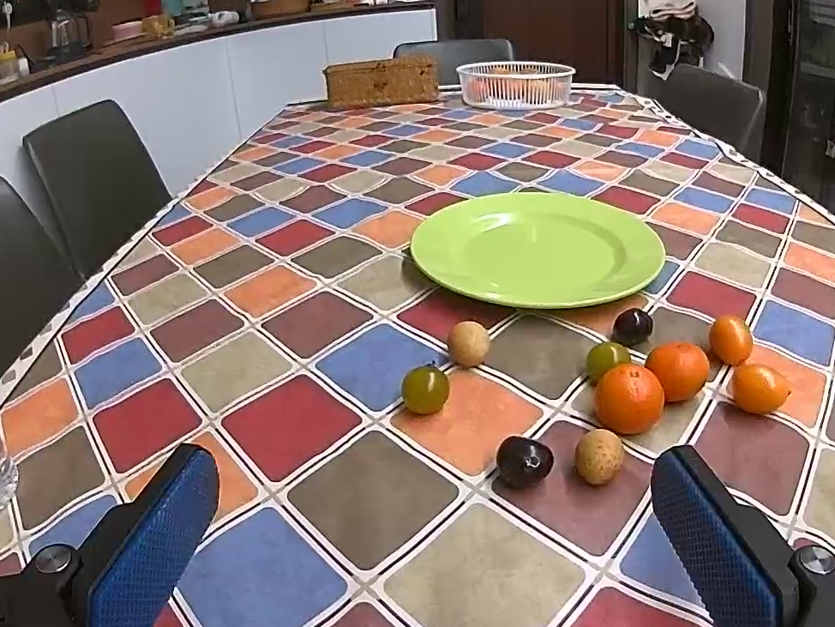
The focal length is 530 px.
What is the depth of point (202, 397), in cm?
32.6
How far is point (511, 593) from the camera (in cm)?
20.3
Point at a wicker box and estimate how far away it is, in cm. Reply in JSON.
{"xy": [399, 78], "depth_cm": 111.2}
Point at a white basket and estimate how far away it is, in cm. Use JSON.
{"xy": [509, 86], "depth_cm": 102.2}
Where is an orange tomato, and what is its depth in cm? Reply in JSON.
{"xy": [628, 399], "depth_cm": 26.5}
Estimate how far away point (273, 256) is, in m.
0.501
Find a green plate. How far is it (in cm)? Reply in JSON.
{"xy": [514, 248], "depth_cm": 46.8}
